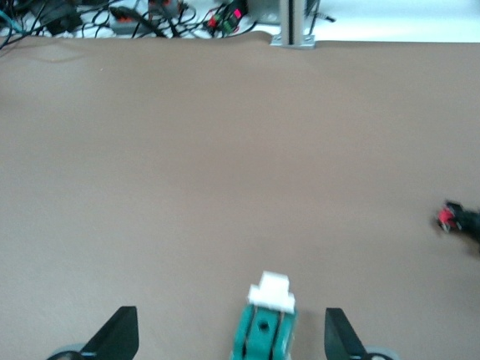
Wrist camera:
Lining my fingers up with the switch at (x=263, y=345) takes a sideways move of 1.9 centimetres right.
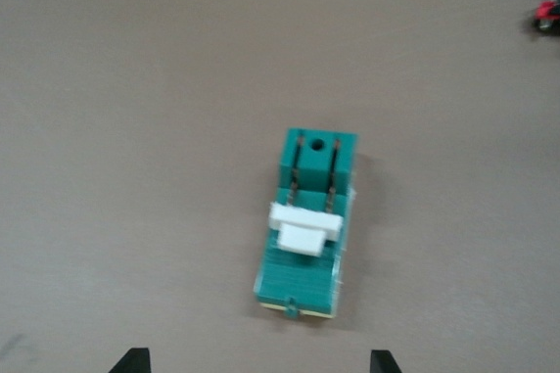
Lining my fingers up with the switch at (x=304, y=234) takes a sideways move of 2.1 centimetres right.
